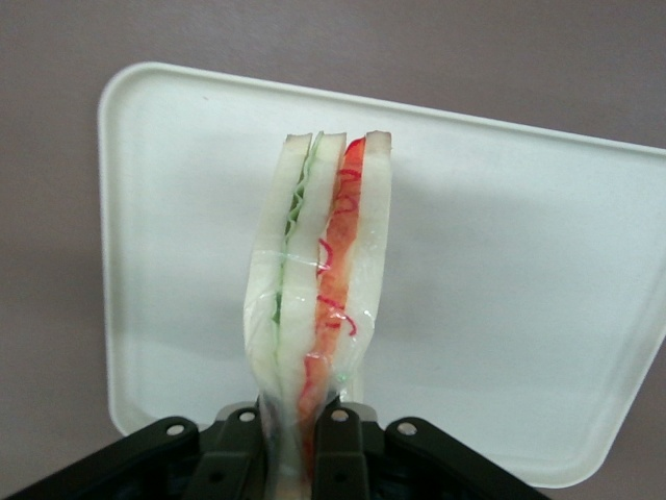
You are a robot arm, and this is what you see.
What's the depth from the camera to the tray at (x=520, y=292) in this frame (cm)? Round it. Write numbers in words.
Twenty-eight centimetres.
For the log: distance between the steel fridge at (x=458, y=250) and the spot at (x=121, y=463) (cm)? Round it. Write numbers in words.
Not in this picture.
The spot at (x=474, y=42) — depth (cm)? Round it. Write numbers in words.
Twenty-two centimetres.
